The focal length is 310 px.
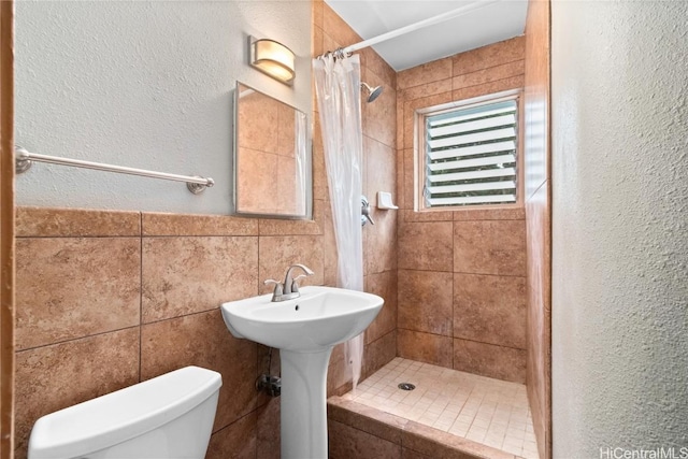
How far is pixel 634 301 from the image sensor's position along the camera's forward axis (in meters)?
0.47

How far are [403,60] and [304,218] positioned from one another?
160cm

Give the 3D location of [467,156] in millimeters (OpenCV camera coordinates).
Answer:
(944, -561, 2410)

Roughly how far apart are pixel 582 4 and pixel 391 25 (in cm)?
158

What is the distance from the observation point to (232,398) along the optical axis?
125cm

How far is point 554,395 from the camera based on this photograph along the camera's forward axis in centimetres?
106

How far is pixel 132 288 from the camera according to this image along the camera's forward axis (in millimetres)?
962

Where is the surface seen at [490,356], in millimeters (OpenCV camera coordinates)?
(1020, 881, 2184)

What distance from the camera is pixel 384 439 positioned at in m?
1.46

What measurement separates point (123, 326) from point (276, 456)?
96 cm

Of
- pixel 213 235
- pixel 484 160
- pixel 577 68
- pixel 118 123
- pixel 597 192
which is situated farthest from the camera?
pixel 484 160

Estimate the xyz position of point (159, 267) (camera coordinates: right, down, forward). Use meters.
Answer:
(-0.60, 0.12, 1.02)

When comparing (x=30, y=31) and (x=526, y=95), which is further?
(x=526, y=95)

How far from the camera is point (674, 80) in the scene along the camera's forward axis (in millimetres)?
398

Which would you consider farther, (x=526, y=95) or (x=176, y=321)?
(x=526, y=95)

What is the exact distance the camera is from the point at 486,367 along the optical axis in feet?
7.21

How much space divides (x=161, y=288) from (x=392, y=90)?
222 cm

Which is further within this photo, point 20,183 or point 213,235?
point 213,235

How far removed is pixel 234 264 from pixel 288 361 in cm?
44

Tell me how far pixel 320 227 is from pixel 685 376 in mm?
1434

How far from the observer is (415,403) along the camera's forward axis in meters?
1.83

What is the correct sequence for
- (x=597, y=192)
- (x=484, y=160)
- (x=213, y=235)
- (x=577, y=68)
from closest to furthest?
(x=597, y=192), (x=577, y=68), (x=213, y=235), (x=484, y=160)

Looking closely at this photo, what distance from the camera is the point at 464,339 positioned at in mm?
2273
